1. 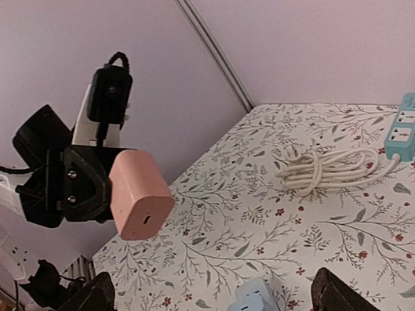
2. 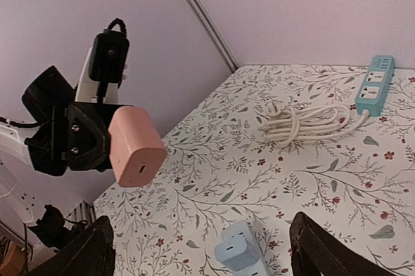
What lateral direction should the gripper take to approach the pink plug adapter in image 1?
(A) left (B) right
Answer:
A
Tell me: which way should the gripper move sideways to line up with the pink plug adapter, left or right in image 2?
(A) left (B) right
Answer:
A
